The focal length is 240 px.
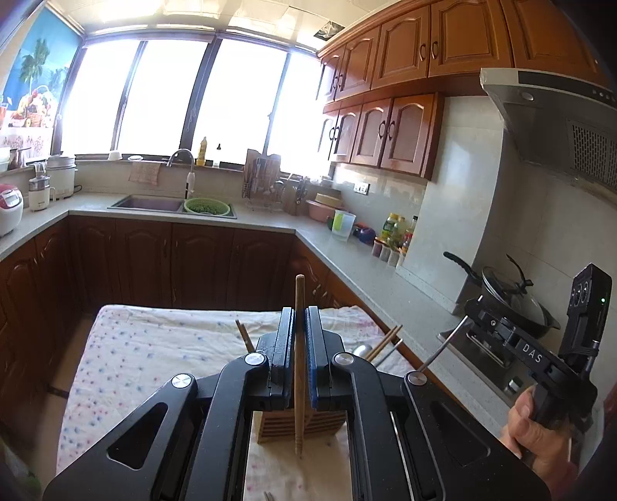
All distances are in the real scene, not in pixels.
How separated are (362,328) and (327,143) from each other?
1.462 meters

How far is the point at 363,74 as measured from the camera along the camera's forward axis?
1.059 meters

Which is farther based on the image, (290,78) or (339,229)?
(290,78)

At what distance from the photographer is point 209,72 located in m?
1.428

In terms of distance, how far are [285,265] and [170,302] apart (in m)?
0.772

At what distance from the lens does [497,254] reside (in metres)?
0.690

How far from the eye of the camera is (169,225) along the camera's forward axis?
1146 millimetres

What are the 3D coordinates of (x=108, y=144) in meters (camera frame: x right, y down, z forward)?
(-1.544, -0.894, 1.344)

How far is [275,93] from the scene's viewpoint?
1688 millimetres

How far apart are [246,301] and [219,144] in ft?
3.881

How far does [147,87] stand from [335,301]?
210.7 centimetres

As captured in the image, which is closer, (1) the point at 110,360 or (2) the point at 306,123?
(1) the point at 110,360

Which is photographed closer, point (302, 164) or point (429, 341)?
point (429, 341)

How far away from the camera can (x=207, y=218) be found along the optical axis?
1233mm

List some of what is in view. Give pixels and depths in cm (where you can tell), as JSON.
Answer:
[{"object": "wooden chopstick", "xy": [299, 366]}, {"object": "slatted wooden utensil holder", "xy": [301, 426]}, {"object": "metal spoon", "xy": [361, 350]}, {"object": "thin metal utensil handle", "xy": [443, 346]}, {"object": "dotted white cloth", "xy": [154, 347], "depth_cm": 41.6}]

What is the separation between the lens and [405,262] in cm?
101.3

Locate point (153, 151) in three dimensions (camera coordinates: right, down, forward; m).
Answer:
(-1.156, -0.823, 1.545)

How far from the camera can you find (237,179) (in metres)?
1.688
